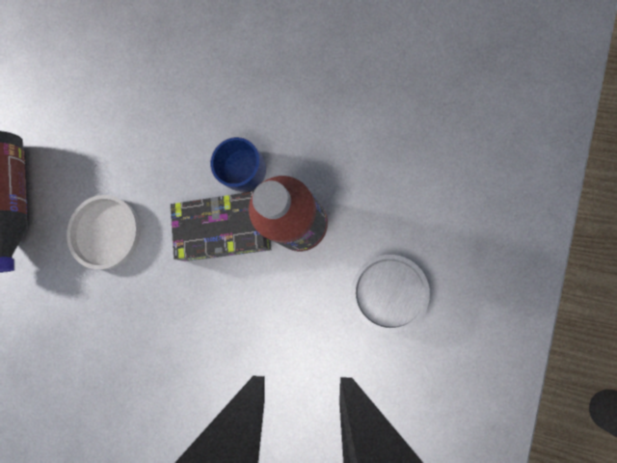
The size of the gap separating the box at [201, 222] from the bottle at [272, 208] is 4 millimeters.
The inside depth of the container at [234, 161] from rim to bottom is 30 millimeters.
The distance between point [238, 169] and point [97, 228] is 180 millimeters.
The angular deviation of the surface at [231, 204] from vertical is 90 degrees.
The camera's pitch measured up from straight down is 13 degrees.
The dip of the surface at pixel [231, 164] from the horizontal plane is 1 degree.
